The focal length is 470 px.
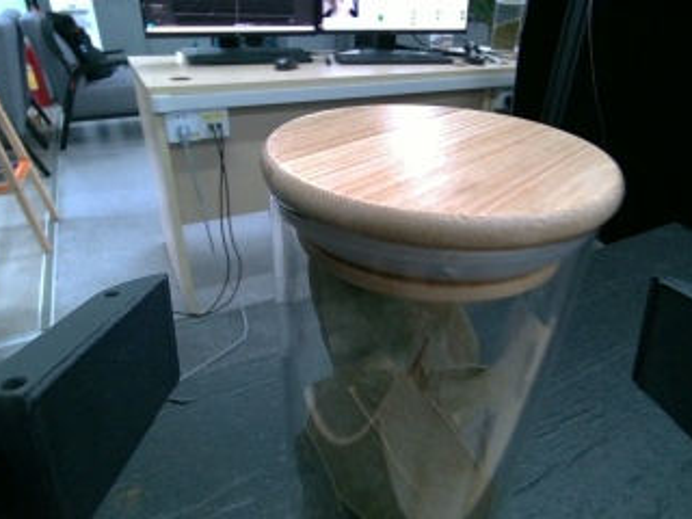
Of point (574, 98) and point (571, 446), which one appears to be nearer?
point (571, 446)

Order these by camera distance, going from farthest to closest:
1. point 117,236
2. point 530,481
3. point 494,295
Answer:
point 117,236 → point 530,481 → point 494,295

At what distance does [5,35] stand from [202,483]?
9.482ft

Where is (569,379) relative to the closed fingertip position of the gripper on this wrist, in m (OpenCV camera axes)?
(0.107, 0.057, 0.134)

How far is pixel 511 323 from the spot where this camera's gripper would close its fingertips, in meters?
0.032

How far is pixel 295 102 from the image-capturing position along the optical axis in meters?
1.370

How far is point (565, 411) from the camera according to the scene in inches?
8.96

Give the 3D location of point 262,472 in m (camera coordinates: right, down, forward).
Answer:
(-0.036, 0.091, 0.202)

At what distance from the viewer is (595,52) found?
1.191 metres

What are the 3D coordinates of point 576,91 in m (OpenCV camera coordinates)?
(0.624, -0.454, 1.249)

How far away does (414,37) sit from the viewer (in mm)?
1773

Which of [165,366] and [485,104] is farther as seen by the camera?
[485,104]

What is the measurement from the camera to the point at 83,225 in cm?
208.7

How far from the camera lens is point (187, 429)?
0.221 meters

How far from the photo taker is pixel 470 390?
9.2 centimetres

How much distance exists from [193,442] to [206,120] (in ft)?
3.919

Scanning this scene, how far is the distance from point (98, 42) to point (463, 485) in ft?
13.025

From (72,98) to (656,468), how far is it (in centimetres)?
327.2

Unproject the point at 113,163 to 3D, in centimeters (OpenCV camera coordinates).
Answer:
(-135.0, -56.0, 276.4)

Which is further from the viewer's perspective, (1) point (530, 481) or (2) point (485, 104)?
(2) point (485, 104)

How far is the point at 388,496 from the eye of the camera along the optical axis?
103 millimetres

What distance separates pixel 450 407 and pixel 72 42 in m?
3.293

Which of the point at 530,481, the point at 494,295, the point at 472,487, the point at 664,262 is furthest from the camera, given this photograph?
the point at 664,262

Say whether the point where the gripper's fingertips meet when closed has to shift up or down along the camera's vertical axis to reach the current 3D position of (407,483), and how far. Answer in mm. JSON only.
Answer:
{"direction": "down", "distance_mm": 41}

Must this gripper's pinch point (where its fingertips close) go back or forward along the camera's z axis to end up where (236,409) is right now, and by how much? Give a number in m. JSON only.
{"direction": "forward", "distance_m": 0.118}

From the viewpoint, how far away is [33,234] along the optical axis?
2.017m

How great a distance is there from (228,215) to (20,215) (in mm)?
1309
